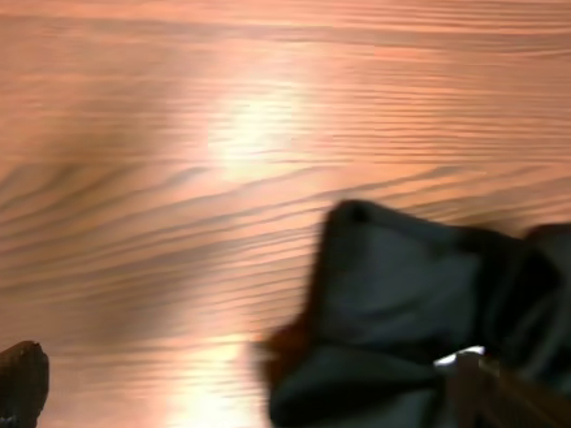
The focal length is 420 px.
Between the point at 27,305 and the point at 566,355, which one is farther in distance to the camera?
the point at 566,355

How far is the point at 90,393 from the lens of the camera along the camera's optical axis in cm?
27.7

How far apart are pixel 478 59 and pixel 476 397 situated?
0.29m

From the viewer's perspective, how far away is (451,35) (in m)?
0.31

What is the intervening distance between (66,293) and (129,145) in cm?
10.5

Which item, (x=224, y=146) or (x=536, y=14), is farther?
(x=536, y=14)

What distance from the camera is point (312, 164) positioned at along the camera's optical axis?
0.30 m

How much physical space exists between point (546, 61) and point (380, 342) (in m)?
0.25

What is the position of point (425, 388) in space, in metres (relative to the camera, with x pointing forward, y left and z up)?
(0.310, -0.100, -0.125)

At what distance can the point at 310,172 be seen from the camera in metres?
0.30

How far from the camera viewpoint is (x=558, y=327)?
28.5 cm

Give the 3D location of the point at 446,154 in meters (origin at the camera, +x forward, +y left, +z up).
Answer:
(0.323, -0.118, 0.044)

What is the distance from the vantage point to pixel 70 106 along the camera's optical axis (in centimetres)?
25.2

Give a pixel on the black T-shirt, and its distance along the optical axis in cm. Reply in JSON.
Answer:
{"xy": [432, 321], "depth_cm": 32.5}

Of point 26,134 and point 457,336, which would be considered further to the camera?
point 457,336

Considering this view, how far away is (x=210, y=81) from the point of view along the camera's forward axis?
272 mm

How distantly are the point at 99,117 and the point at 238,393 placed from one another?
21.4 cm

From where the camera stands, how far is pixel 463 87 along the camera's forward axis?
1.048 ft
